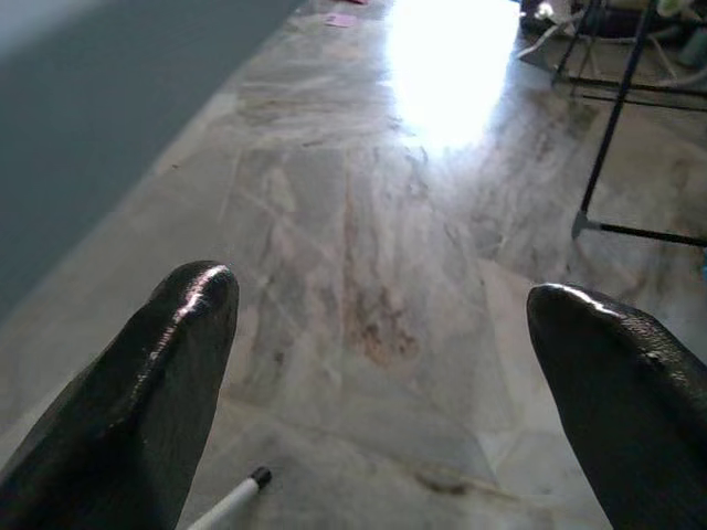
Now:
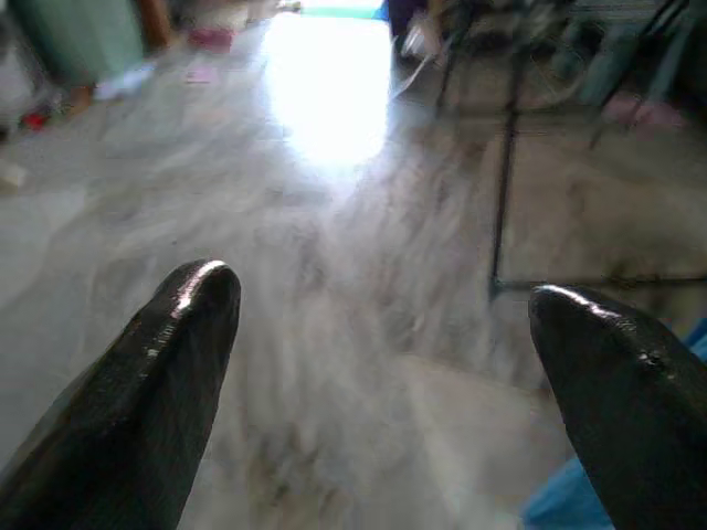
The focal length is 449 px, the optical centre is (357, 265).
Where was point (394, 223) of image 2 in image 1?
[497, 162]
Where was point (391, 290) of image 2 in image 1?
[485, 212]
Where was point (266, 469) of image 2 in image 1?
[360, 314]
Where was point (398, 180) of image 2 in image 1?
[507, 130]
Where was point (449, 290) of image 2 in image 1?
[537, 221]
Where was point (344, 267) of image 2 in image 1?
[446, 187]
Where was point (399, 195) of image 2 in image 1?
[506, 142]
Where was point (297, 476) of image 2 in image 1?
[384, 324]
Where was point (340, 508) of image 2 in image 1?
[415, 353]
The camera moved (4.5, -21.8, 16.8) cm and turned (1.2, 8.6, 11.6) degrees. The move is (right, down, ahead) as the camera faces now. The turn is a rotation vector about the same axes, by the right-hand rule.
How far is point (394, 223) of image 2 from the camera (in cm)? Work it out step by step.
In image 1: (497, 162)
Lens distortion: small
Without the rotation = (497, 162) rotated by (-1.2, -8.6, -11.6) degrees = (404, 156)
Disparity in y = 156 - 223 = -67 px
Pixels from centre = 156 - 265 = -109 px
Depth = (focal length · move down - pixels from centre · move ahead) / disparity = (449 · (-21.8) - (-109) · 16.8) / (-67) = (-9788.2 - (-1831.2)) / (-67) = -7957 / (-67) = 118.8 cm
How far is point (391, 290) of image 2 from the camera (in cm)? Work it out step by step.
In image 1: (485, 212)
Lens distortion: small
Without the rotation = (485, 212) rotated by (-1.2, -8.6, -11.6) degrees = (403, 206)
Disparity in y = 206 - 290 = -84 px
Pixels from centre = 206 - 265 = -59 px
Depth = (focal length · move down - pixels from centre · move ahead) / disparity = (449 · (-21.8) - (-59) · 16.8) / (-84) = (-9788.2 - (-991.2)) / (-84) = -8797 / (-84) = 104.7 cm
